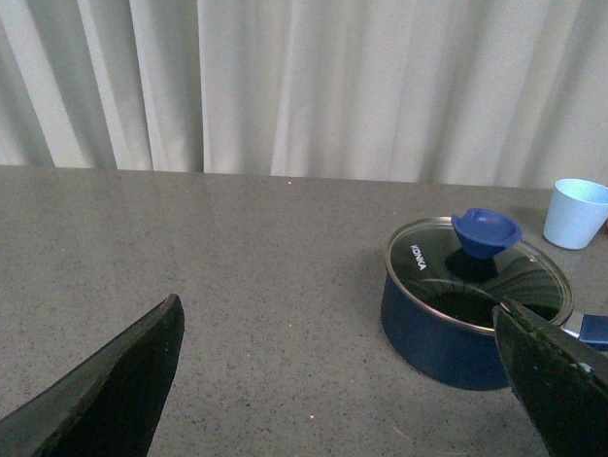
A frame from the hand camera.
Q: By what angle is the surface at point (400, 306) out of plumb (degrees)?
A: ~5 degrees
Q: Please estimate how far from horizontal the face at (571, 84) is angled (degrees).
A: ~85 degrees
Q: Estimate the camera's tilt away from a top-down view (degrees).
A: ~59 degrees
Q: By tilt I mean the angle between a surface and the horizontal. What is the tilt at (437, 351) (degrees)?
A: ~84 degrees
